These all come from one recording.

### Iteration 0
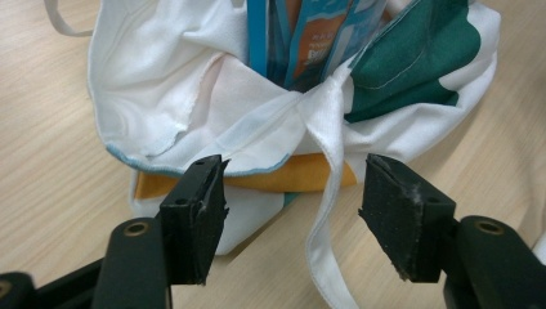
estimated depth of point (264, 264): 0.170 m

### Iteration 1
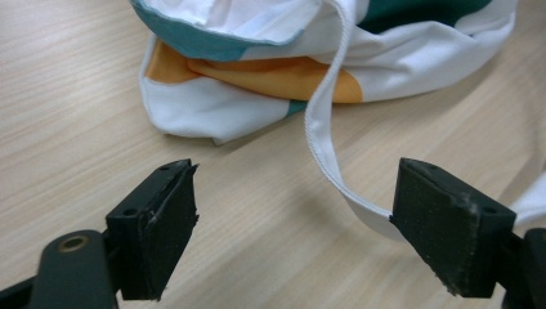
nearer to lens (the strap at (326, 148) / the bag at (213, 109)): The strap
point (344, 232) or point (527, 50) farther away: Point (527, 50)
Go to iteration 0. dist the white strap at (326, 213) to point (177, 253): 0.078 m
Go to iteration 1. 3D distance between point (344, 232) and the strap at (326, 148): 0.048 m
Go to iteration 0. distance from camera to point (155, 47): 0.175 m
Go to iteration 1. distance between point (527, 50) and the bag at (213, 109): 0.308 m
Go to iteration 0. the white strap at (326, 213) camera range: 0.131 m
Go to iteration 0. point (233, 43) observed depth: 0.169 m
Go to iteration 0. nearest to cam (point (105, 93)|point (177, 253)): Point (177, 253)
